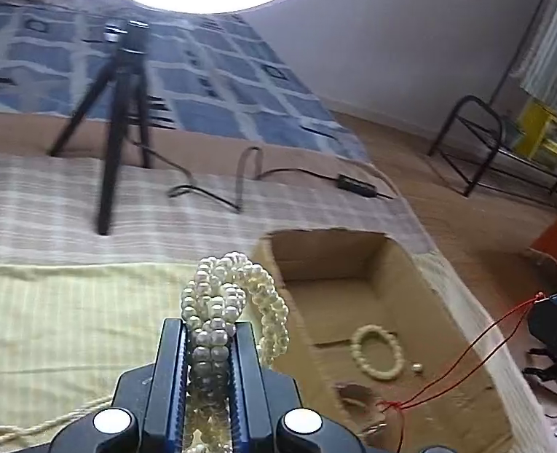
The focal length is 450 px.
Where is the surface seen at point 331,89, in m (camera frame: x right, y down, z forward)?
(0.248, -0.601, 1.930)

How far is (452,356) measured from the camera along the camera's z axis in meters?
0.398

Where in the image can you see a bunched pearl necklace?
(232, 300)

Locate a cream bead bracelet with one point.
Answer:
[381,355]

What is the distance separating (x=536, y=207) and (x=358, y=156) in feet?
6.641

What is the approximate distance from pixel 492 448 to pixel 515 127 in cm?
197.0

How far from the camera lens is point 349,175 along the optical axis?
0.720 metres

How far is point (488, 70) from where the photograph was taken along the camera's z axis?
2.123 m

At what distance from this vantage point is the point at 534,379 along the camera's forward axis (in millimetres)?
1065

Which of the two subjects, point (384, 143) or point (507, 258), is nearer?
point (507, 258)

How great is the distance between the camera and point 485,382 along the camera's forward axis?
0.366 metres

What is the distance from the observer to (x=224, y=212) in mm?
504

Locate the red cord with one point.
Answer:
[465,373]

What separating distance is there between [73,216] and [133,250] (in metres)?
0.071

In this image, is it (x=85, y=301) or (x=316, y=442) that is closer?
(x=316, y=442)

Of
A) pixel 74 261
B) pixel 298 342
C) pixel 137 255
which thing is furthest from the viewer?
pixel 137 255

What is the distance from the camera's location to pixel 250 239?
19.05 inches

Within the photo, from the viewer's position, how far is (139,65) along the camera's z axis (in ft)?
1.265

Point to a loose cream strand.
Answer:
(22, 432)

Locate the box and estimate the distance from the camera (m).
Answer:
[349,249], 0.459 m

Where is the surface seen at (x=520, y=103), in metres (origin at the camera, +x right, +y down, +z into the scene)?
(1.300, -0.623, 2.057)
